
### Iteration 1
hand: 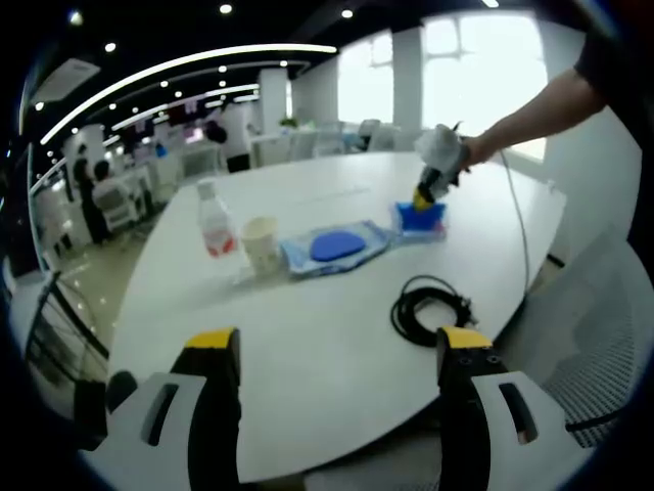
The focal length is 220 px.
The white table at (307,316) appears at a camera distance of 11.3 inches.
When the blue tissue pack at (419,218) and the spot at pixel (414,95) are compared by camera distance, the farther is the spot at pixel (414,95).
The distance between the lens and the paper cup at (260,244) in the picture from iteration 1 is 12.6 inches.

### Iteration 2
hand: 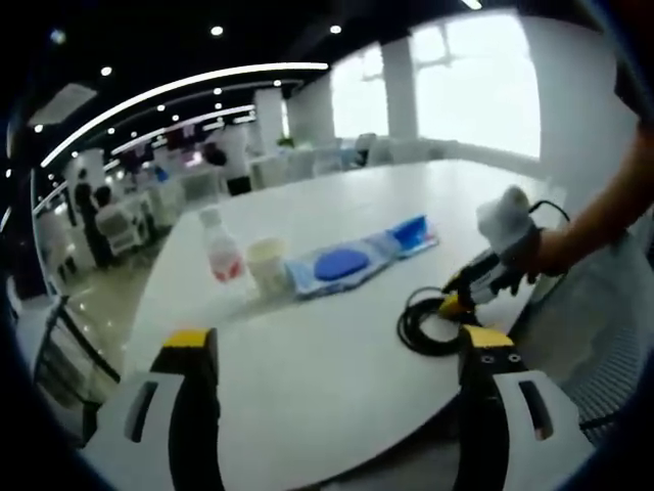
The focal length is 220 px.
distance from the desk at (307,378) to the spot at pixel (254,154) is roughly 240.9 inches
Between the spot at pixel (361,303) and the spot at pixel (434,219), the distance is 15.8 inches.

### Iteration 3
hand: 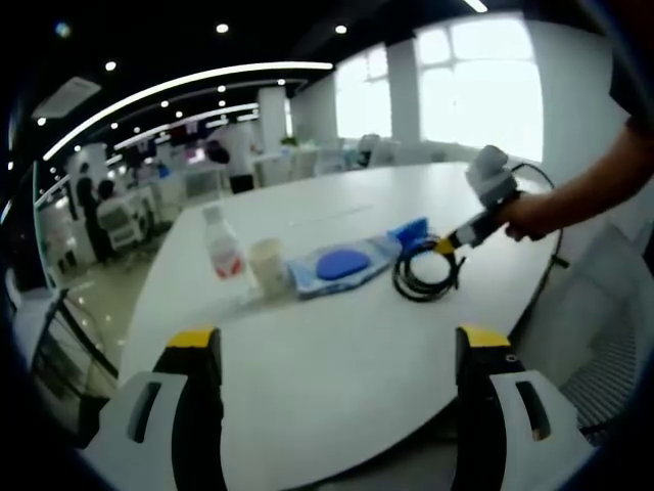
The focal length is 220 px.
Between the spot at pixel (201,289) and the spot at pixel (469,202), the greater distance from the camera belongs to the spot at pixel (469,202).
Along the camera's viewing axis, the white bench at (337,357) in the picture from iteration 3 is 9.8 inches out.
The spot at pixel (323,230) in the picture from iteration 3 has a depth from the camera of 23.2 inches.
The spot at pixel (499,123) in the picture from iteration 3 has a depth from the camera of 63.6 inches.
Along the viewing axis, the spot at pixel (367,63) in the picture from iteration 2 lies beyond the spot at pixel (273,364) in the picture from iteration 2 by 104.4 inches.
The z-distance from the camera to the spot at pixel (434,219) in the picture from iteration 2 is 23.6 inches.
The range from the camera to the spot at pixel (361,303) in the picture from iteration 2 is 13.3 inches.
